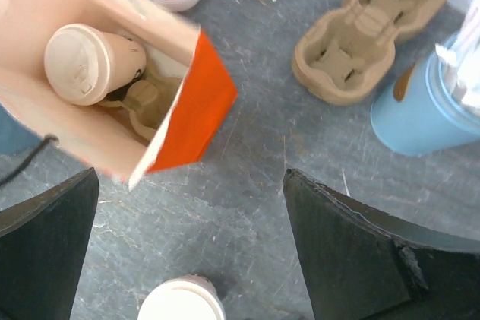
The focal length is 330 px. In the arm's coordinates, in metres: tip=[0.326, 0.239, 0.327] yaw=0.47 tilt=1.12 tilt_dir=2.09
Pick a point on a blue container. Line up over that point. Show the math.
Blue container: at (424, 124)
Where the gripper would land: (215, 202)
Offset right in the image ≈ 0.228 m
Offset up in the image ≈ 0.077 m
Image right, in the arm's axes = (cos(yaw), sin(yaw)) = (cos(0.47), sin(0.47)) = (0.892, 0.453)
Image up, in the arm's axes = (-sin(yaw), cos(yaw)) = (-0.453, 0.892)
Move = offset right × image right + offset up × image up = 0.228 × (0.892, 0.453) + 0.077 × (-0.453, 0.892) = (0.168, 0.172) m
Goal = tip + move = (0.326, 0.239) + (0.168, 0.172) = (0.494, 0.411) m
Distance to move = √(0.168² + 0.172²) = 0.240 m
Lined up before the move (within 0.02 m)? 0.240 ≥ 0.02, so no
